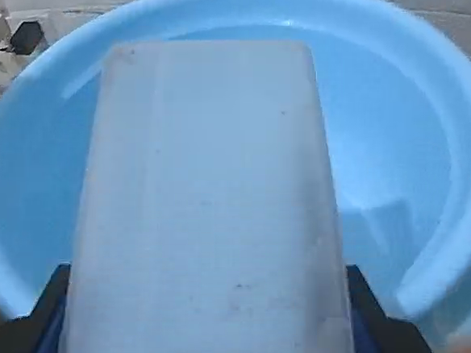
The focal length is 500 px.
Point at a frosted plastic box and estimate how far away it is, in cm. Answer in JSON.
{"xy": [206, 337], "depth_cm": 9.5}
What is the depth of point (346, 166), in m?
0.297
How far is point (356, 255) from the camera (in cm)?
25.8
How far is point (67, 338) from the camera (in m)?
0.095
